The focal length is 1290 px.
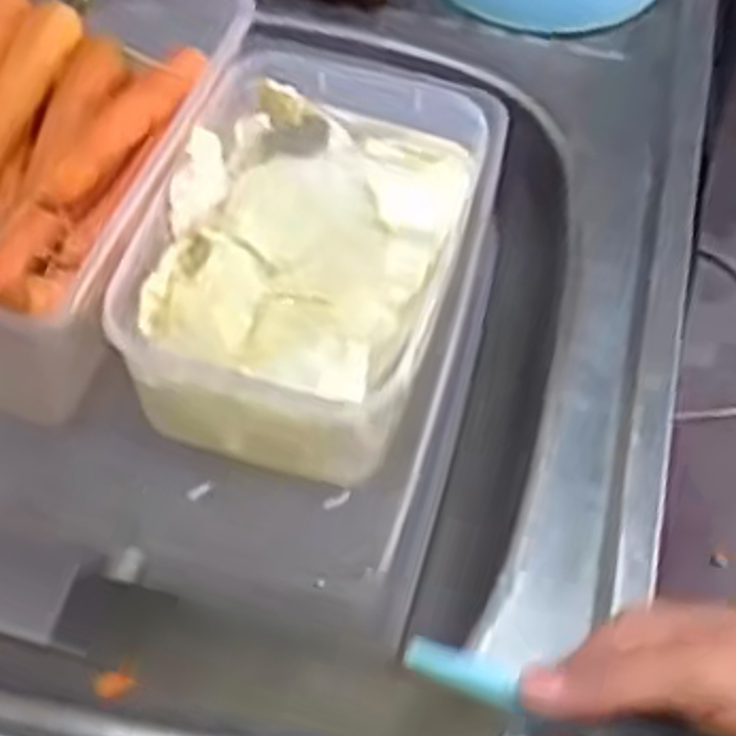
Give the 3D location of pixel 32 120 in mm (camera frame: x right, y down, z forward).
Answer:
(-164, -122, 641)

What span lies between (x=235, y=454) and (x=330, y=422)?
0.064 m

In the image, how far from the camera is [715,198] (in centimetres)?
174.4

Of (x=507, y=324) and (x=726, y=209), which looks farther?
(x=726, y=209)

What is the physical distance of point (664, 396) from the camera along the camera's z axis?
67.3 centimetres

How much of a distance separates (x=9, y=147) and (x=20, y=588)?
21.2 cm

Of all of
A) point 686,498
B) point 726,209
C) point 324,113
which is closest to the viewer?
point 324,113

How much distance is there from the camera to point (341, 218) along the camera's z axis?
618 mm

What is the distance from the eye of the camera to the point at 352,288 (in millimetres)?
606

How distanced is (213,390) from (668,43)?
426mm

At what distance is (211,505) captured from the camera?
592mm

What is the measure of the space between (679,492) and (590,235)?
2.734ft

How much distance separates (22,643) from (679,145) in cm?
47.5

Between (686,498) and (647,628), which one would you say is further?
(686,498)

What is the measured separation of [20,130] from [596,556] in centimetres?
34.9

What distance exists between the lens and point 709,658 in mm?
392

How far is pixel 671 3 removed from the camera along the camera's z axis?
0.837 m

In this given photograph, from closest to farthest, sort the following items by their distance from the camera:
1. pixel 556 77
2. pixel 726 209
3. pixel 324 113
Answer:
1. pixel 324 113
2. pixel 556 77
3. pixel 726 209

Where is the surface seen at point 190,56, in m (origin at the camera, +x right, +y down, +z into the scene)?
(-0.089, -0.157, 0.653)

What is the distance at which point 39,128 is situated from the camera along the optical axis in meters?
0.643

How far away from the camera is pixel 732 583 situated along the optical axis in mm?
1467

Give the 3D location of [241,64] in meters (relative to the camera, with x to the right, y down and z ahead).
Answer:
(-0.062, -0.149, 0.639)

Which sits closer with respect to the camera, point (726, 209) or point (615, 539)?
point (615, 539)
